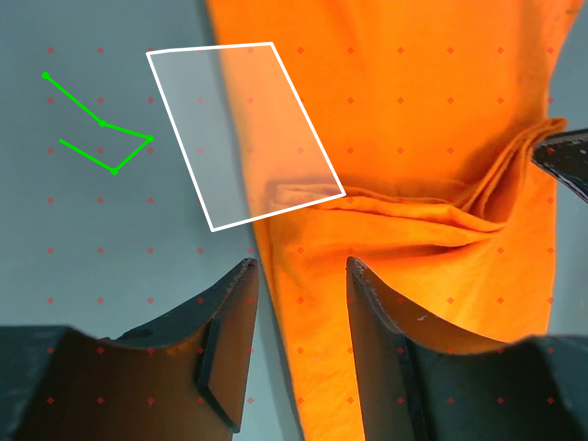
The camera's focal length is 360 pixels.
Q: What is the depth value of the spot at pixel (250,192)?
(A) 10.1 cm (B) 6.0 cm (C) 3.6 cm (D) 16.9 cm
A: D
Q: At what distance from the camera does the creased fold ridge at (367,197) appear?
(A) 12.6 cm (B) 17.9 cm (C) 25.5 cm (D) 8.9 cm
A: B
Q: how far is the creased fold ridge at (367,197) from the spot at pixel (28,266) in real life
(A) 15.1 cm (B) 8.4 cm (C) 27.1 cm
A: A
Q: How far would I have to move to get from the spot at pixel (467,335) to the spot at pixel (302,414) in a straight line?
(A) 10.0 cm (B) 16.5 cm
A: B
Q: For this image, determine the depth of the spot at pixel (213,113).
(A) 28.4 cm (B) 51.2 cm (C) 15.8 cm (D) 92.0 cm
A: C
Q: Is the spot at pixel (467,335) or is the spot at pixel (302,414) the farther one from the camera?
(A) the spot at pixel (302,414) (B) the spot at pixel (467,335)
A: A
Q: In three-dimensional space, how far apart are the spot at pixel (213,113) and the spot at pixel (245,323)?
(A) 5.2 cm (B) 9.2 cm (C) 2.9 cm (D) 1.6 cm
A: B
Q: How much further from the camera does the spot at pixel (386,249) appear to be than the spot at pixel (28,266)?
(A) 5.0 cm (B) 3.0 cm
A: A
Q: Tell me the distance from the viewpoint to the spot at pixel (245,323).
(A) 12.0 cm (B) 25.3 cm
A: A
